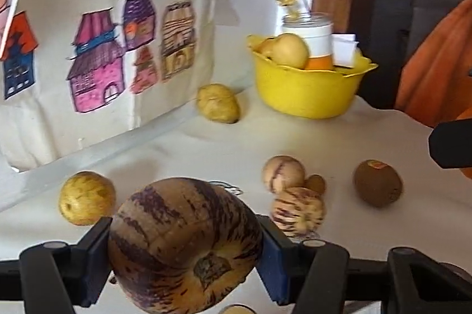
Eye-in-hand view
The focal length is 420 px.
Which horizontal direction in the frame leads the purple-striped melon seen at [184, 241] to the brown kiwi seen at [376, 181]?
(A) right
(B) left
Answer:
(A)
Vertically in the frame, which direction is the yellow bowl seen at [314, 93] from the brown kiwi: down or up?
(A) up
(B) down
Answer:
(A)
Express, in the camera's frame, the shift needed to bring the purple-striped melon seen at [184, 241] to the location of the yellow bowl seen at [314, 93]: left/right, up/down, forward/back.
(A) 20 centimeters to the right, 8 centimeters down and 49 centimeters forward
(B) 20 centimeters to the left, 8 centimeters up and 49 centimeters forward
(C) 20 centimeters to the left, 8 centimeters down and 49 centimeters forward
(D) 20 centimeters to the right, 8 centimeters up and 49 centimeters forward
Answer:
(D)
